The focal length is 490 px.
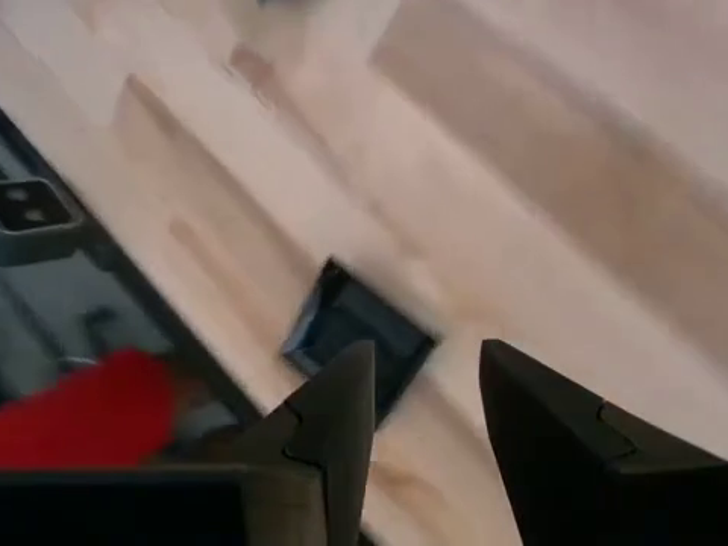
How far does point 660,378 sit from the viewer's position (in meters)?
0.185

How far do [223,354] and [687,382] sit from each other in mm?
239

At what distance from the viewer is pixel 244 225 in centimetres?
27.0

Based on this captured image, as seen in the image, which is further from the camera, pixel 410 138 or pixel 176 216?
pixel 176 216

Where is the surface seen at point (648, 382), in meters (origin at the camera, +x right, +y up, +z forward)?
(0.112, -0.043, 0.187)

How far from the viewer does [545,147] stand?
0.188 m

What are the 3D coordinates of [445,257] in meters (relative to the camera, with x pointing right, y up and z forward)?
(0.036, 0.007, 0.217)

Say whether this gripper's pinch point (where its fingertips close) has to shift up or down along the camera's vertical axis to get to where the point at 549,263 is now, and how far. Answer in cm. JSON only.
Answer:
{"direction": "up", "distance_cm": 2.2}

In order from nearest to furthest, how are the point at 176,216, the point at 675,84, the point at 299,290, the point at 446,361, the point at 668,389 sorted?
1. the point at 675,84
2. the point at 668,389
3. the point at 446,361
4. the point at 299,290
5. the point at 176,216

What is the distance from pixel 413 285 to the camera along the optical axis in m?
0.228

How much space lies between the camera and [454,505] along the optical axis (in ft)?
0.802

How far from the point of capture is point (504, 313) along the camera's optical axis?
0.210 metres

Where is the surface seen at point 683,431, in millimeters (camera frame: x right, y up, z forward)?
(125, -62, 185)

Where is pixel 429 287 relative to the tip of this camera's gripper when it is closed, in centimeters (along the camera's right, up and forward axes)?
(1.5, 1.2, 11.6)

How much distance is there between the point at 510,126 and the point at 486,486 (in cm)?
16.6

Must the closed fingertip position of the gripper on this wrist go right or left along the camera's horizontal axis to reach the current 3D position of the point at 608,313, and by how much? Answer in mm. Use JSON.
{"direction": "right", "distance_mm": 81}

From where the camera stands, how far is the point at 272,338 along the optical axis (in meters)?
0.278

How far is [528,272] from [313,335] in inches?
4.36

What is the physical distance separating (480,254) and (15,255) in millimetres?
268

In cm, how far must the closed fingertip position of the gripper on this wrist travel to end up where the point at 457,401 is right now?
13.2

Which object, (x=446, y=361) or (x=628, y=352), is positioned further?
(x=446, y=361)

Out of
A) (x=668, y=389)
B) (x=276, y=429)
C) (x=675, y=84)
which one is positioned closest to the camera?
(x=276, y=429)

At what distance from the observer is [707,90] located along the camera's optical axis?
15.9 centimetres

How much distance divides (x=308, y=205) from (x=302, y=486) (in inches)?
8.11

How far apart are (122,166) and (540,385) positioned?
30.0cm

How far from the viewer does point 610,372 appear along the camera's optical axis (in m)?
0.194
